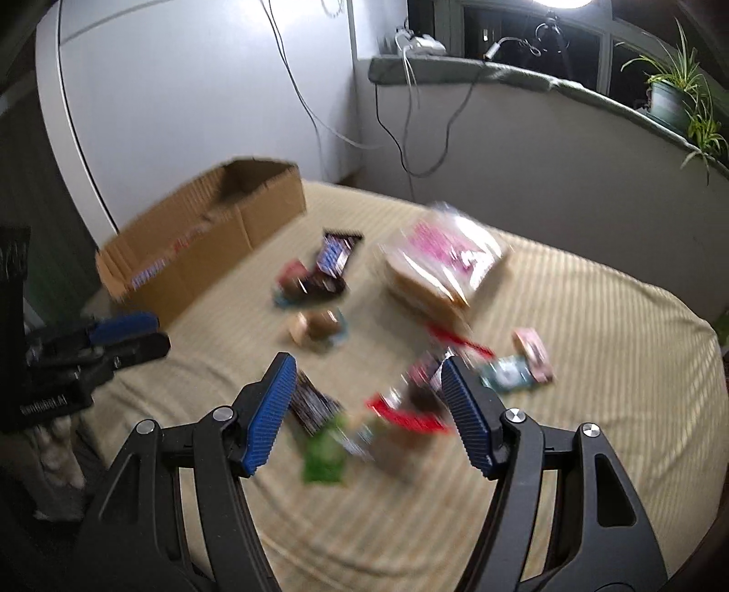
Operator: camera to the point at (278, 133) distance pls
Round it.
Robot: 48 cm.
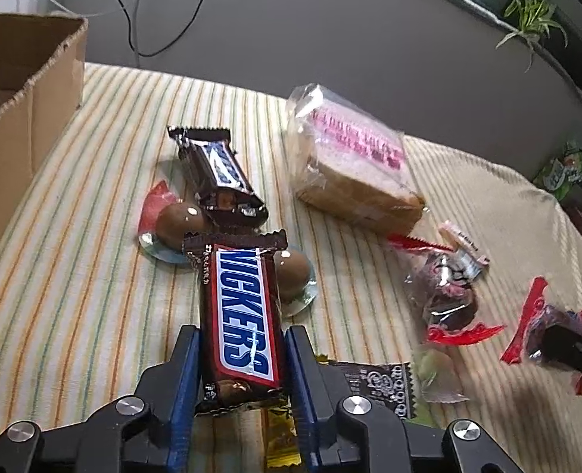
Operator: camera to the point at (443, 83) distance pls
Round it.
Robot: 66 cm.
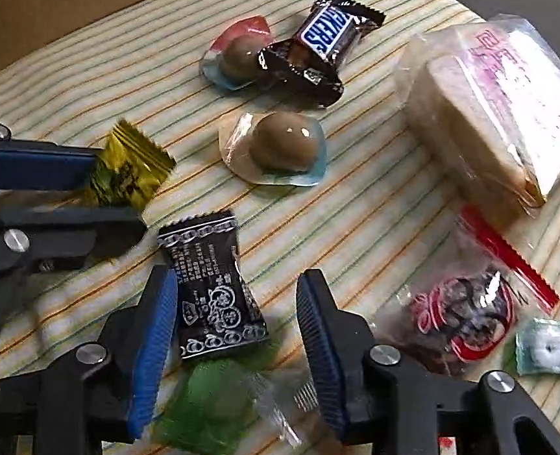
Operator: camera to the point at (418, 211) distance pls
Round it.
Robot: 16 cm.
